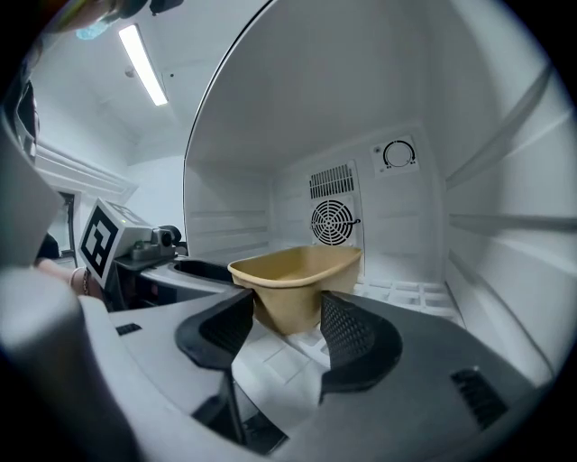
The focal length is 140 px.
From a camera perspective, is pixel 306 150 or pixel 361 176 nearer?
pixel 361 176

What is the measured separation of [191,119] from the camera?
2.055 m

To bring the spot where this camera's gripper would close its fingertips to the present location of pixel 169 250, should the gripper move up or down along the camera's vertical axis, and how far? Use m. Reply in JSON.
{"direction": "up", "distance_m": 0.024}

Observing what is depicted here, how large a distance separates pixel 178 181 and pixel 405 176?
2.999 metres

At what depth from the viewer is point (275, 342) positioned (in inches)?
9.65

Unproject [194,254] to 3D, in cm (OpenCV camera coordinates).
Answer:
(-18.2, 5.0, 23.1)

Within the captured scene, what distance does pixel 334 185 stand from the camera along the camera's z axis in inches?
9.09

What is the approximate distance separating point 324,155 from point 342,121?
94 mm

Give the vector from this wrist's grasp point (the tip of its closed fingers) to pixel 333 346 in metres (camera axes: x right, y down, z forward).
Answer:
(0.035, 0.022, -0.039)

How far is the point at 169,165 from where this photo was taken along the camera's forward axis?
78.01 inches

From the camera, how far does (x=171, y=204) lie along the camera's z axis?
6.589ft

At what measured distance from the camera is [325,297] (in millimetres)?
80

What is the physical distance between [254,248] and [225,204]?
12.4 cm

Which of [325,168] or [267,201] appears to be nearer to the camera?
[325,168]

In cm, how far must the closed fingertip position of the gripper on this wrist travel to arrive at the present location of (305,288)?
2.7

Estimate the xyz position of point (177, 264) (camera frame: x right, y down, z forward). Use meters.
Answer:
(-0.126, 0.042, 0.126)

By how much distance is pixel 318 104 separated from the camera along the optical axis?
11.7cm

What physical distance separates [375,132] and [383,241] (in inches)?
6.56

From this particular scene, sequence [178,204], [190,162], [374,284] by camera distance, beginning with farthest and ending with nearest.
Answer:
[178,204] > [190,162] > [374,284]

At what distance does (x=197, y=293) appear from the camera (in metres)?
0.088

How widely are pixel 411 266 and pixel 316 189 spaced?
8.10 inches

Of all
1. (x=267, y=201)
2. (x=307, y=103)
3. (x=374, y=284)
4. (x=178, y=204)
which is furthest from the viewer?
(x=178, y=204)

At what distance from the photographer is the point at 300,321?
0.095 metres

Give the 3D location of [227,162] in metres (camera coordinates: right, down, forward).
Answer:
(-0.117, -0.127, 0.236)

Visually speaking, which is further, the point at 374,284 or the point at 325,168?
the point at 325,168

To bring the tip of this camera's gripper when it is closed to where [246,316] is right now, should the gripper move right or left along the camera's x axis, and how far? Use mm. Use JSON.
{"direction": "left", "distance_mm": 21}

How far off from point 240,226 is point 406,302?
13.09 inches
